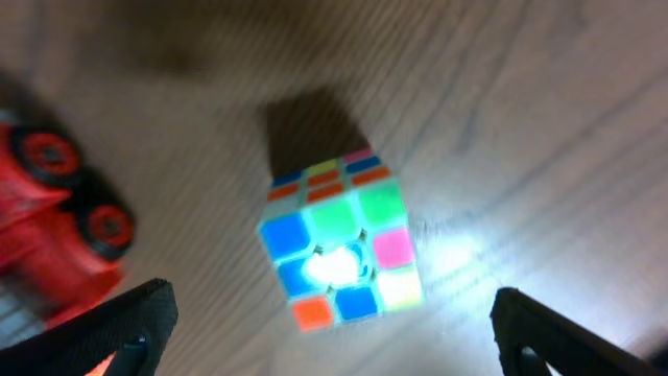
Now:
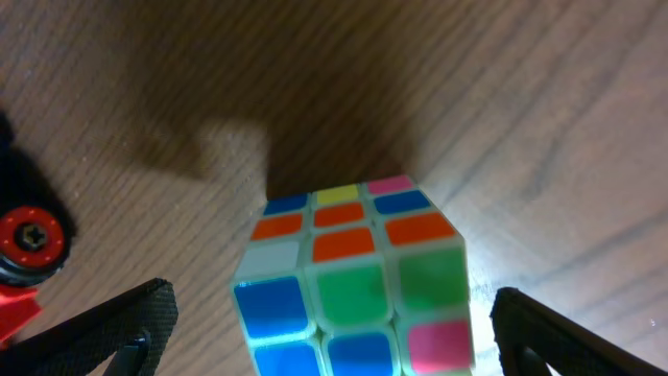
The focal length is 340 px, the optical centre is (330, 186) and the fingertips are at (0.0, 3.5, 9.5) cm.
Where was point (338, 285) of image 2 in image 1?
[325, 217]
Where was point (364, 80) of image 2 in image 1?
[329, 84]
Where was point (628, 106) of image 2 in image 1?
[520, 78]
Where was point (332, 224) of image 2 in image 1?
[318, 183]
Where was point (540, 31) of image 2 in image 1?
[448, 34]
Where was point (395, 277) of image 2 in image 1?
[358, 207]
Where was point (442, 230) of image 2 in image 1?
[384, 174]
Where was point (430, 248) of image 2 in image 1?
[377, 184]
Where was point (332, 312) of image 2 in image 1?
[324, 235]
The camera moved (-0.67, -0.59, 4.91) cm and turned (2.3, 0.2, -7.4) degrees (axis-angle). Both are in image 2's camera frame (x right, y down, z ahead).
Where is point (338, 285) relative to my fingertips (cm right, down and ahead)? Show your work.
In image 1: (325, 217)
Lens distortion: small
With the camera's turn undone = (325, 217) rotated by (-2.3, -0.2, 7.4) degrees = (319, 230)
Shift in y = 230 − 285 = -55 px
Pixels from centre = 230 − 186 = 44 px
Depth = (focal length × move down − pixels from centre × move ahead) / shift = (340 × (-0.59) − 44 × 4.91) / (-55) = (-200.6 − 216.04) / (-55) = -416.64 / (-55) = 7.6 cm
Right of the camera = (x − centre x) × depth / focal length = (338 − 330) × 7.6 / 340 = 0.2 cm
Down from the camera = (y − centre y) × depth / focal length = (285 − 186) × 7.6 / 340 = 2.2 cm
Offset = (right, down, depth) − fingertips = (0.2, 2.2, 7.6) − (0.0, 3.5, 9.5) = (0.2, -1.3, -1.9) cm
Would the fingertips close on that exact spot? no
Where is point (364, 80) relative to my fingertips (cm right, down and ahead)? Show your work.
In image 1: (329, 84)
Lens distortion: small
With the camera's turn undone = (329, 84) rotated by (-2.3, -0.2, 7.4) degrees = (340, 99)
Shift in x = 340 − 364 = -24 px
Pixels from centre = 340 − 330 = 10 px
Depth = (focal length × move right − pixels from centre × move ahead) / shift = (340 × (-0.67) − 10 × 4.91) / (-24) = (-227.8 − 49.1) / (-24) = -276.9 / (-24) = 11.5 cm
Right of the camera = (x − centre x) × depth / focal length = (364 − 330) × 11.5 / 340 = 1.1 cm
Down from the camera = (y − centre y) × depth / focal length = (80 − 186) × 11.5 / 340 = -3.6 cm
Offset = (right, down, depth) − fingertips = (1.1, -3.6, 11.5) − (0.0, 3.5, 9.5) = (1.1, -7.1, 2.0) cm
Would the fingertips close on that exact spot? no
